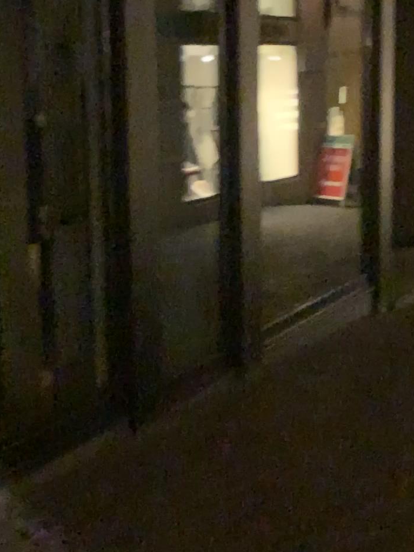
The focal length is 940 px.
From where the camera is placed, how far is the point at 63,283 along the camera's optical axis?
15.2 feet

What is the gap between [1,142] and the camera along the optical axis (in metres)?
4.60

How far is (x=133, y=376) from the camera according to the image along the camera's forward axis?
15.0ft

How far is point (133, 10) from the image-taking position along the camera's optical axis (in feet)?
13.7

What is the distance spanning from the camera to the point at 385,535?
3582mm

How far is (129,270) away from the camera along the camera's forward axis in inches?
174

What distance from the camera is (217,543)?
11.5ft

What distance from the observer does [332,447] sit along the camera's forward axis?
4432 mm

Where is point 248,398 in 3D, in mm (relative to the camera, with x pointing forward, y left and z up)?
(5048, -216, -633)

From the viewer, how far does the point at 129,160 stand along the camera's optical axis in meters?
4.31
